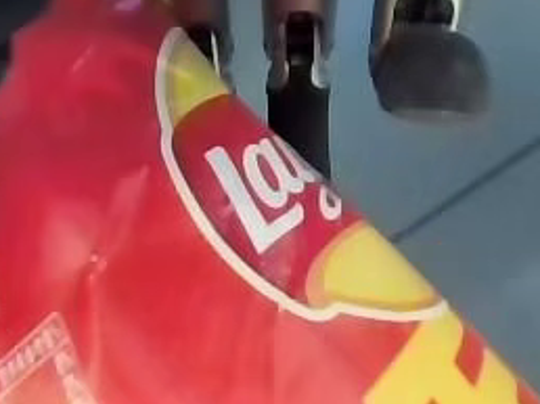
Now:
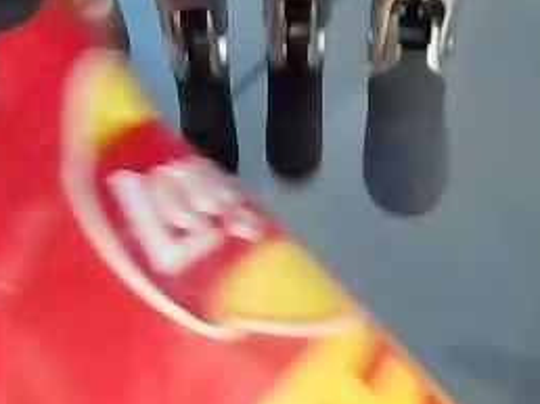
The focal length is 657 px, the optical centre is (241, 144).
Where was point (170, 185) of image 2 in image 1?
moved
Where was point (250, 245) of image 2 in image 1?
moved
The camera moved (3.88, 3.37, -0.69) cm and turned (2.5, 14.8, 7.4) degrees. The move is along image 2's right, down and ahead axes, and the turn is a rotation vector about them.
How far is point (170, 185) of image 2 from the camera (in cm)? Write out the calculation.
Same point in image 1: it moved, so can't triangulate
Depth ~ 10.5 cm
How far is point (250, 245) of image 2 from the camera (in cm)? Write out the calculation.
Same point in image 1: it moved, so can't triangulate
Depth ~ 10.4 cm
